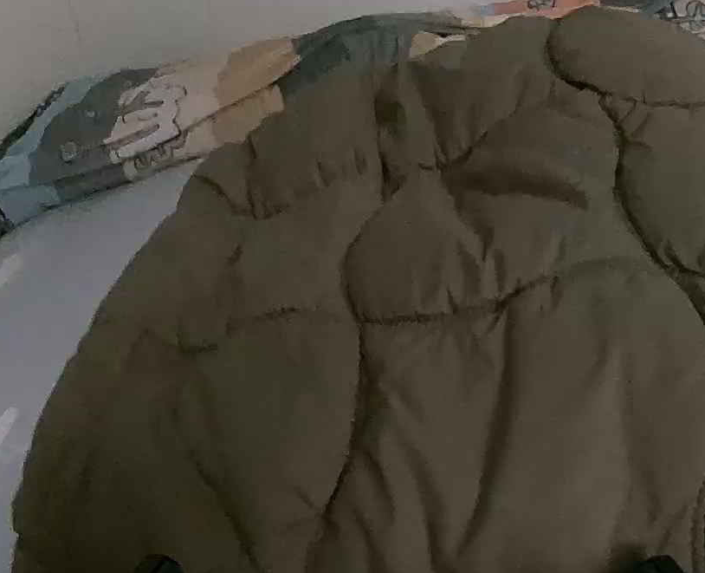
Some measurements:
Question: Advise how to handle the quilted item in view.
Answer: Grip a fold of the padded fabric gently and lift slowly so the stitching doesn't snag or tear.

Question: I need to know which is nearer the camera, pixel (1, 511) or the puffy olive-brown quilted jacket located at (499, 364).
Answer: puffy olive-brown quilted jacket located at (499, 364)

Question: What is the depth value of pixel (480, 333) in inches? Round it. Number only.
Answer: 5

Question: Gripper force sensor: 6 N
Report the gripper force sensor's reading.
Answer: The gripper force sensor reads 6 N.

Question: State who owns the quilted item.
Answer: Can't tell from the photo.

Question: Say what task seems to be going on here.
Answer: The gripper seems to be approaching a piece of puffy quilted fabric, perhaps to pick it up or fold it.

